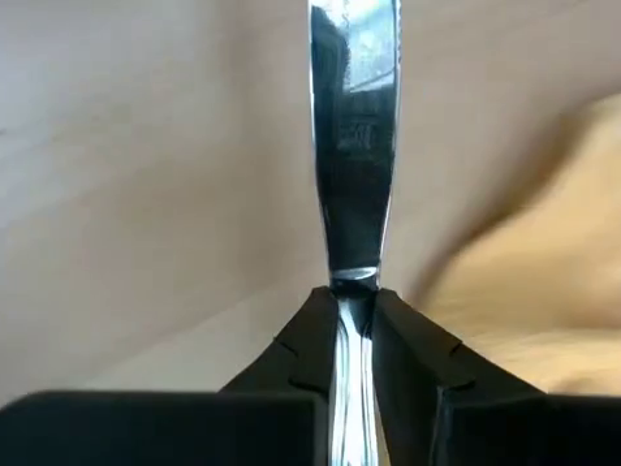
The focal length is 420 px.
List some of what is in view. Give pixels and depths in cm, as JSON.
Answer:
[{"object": "knife", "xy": [353, 142], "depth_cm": 8.5}]

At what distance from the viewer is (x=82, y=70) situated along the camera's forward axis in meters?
0.10

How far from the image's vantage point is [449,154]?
0.15 meters

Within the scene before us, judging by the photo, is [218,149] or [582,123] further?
[582,123]

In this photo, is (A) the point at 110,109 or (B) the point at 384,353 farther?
(A) the point at 110,109

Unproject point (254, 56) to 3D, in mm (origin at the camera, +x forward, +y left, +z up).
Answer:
(120, 16, 50)

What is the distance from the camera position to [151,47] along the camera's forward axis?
110mm

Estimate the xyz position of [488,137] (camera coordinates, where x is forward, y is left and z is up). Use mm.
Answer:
(159, -67, 36)

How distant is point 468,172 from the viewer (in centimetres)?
15.8

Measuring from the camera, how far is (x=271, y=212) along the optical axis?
13.0cm

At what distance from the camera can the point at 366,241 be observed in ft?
0.30

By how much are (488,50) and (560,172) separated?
5.3 centimetres

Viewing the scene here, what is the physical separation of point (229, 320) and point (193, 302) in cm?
1.3

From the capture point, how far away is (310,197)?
0.13m

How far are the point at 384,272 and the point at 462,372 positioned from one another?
0.09 meters

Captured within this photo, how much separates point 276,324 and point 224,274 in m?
0.03

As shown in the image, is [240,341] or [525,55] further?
[525,55]

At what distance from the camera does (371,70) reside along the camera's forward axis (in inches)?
3.19
